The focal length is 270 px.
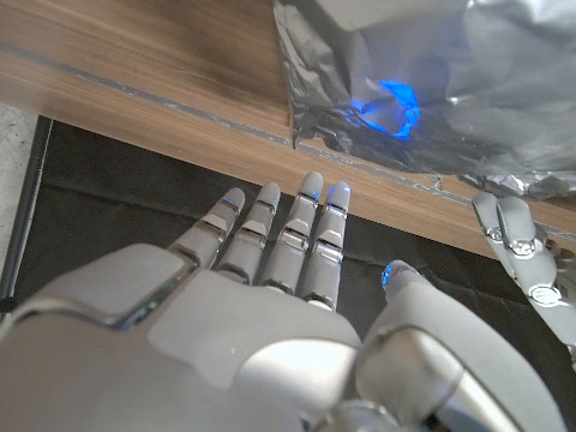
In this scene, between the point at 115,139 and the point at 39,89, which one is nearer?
the point at 39,89

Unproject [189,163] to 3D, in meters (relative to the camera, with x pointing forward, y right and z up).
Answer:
(0.527, -0.193, 0.093)

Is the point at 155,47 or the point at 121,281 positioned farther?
the point at 155,47

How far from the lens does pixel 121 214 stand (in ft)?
1.695

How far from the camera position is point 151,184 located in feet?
1.719

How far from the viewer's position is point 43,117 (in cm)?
51.1

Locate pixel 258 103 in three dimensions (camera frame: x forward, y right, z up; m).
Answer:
(0.211, -0.023, 0.080)

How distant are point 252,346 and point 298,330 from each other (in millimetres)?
12

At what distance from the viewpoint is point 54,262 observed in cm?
50.4

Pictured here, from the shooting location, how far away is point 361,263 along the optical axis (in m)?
0.537

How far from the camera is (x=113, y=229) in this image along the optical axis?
0.514m

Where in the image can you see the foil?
[479,84]

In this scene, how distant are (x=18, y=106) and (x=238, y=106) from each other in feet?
1.532

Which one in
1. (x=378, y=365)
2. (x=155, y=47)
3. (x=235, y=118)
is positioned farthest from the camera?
(x=235, y=118)

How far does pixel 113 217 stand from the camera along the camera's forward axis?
1.690ft

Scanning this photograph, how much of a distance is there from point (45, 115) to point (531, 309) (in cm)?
104.0

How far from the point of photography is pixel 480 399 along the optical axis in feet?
0.151

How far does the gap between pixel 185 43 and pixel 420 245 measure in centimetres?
54.5
